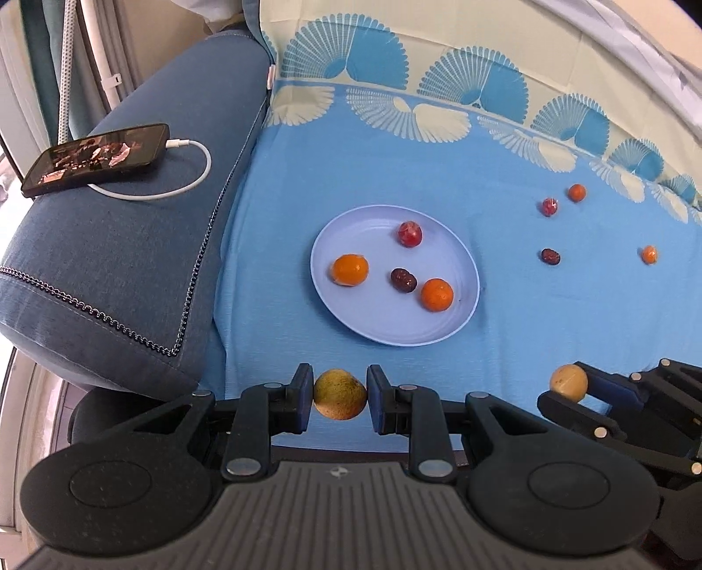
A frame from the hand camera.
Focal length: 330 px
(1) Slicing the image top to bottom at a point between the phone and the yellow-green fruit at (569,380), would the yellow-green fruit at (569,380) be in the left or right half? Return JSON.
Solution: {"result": "right"}
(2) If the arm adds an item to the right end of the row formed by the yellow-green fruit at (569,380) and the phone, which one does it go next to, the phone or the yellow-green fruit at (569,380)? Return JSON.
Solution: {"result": "the yellow-green fruit"}
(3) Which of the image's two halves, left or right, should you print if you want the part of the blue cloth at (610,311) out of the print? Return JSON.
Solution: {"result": "left"}
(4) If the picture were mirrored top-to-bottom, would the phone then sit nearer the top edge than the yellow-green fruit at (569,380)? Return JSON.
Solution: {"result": "no"}
